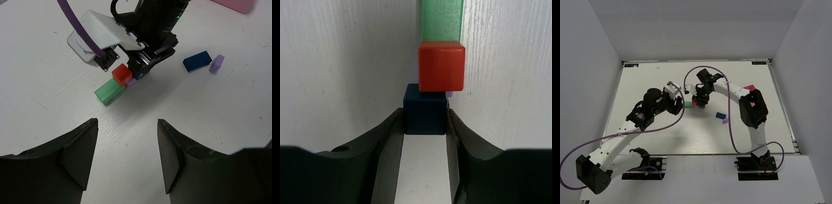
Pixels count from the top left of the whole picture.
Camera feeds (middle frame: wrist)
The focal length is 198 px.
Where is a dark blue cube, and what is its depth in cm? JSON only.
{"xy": [425, 118], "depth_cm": 13.8}
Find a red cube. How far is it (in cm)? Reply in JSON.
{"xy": [441, 65], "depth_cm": 12.7}
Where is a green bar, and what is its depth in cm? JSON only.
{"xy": [443, 2], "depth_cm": 14.1}
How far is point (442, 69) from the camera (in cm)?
12.7
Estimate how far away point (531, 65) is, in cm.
18.8
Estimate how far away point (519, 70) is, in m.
0.190
